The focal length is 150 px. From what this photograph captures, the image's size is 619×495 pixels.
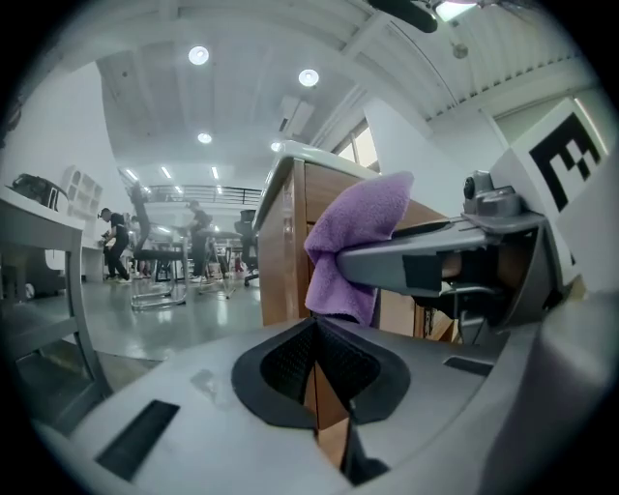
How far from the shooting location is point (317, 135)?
4.182m

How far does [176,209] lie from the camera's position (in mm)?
4167

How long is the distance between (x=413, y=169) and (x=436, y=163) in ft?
1.458

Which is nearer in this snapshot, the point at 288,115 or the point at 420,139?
the point at 420,139

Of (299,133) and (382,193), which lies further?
(299,133)

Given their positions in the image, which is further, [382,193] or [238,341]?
[382,193]

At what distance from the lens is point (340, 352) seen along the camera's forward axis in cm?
7.6

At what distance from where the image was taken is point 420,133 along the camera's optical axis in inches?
68.89

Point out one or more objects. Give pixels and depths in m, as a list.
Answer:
- cloth (353, 242): 0.105 m

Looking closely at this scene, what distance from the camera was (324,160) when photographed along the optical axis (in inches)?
6.29

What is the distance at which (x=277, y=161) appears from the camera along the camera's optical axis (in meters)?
0.156

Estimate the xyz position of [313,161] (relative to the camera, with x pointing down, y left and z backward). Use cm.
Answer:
(-9.7, -0.3, -15.3)

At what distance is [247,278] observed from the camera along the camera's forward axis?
212.5 centimetres

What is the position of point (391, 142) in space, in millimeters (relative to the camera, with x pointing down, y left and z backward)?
(-2213, -1686, -2468)

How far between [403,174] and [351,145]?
200.39 inches

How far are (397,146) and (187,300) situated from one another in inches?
158.86

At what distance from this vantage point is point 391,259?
0.257ft

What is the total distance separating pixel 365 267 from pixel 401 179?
0.071 m
